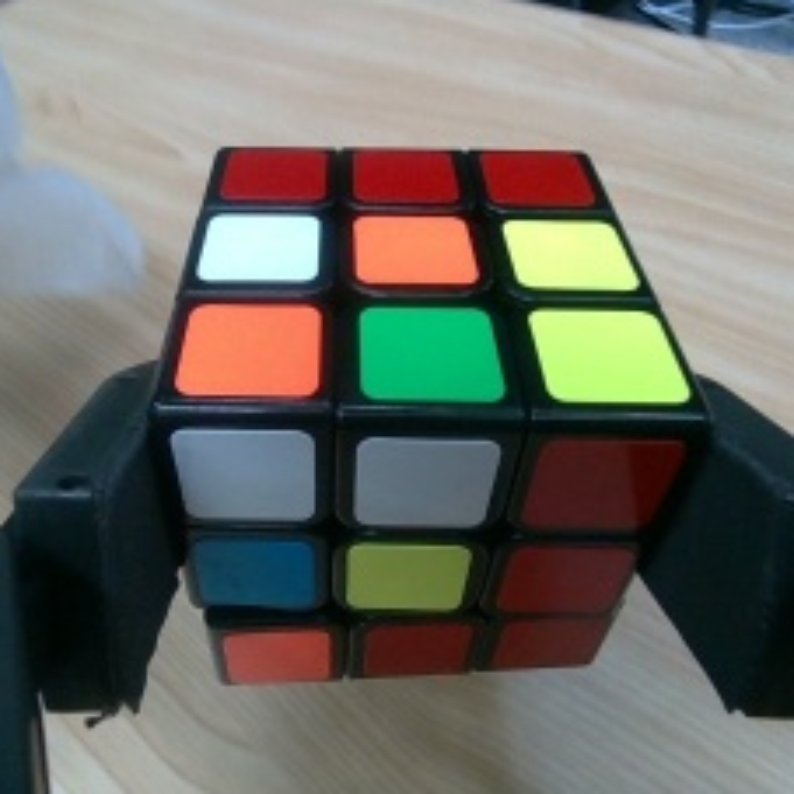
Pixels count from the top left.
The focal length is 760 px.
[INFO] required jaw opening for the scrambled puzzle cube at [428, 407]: 5.4cm
